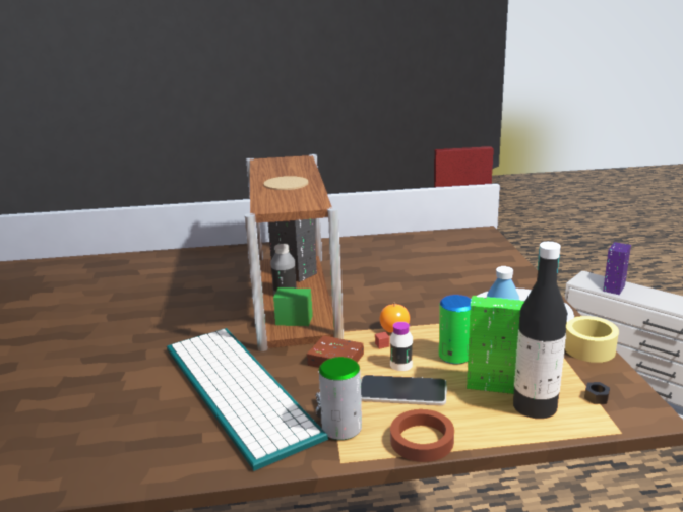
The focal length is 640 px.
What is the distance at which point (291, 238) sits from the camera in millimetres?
1550

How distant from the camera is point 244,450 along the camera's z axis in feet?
3.335

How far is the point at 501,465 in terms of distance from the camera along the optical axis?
1004mm

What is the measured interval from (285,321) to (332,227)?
0.261m

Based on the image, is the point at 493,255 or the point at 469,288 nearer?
the point at 469,288

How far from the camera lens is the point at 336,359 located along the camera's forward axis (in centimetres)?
104.8

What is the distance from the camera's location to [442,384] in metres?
1.165

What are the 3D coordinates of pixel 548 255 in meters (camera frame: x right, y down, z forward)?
(0.321, -0.001, 0.983)

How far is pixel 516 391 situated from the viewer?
1.085m

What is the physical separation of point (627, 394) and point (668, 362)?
1441mm

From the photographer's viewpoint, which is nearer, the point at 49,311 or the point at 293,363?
the point at 293,363

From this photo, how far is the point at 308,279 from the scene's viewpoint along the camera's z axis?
1.595 metres

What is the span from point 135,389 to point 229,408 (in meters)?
0.213

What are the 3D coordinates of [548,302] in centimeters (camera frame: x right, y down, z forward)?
(32.7, 7.3, 100.1)

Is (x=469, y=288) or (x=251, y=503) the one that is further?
(x=251, y=503)

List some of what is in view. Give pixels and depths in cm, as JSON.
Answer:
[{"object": "keyboard", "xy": [246, 398], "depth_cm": 114.0}, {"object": "block", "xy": [293, 307], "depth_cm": 136.1}, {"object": "can", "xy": [340, 397], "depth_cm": 101.1}]

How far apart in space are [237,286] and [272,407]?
1.815 ft

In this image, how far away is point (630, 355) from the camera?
8.065ft
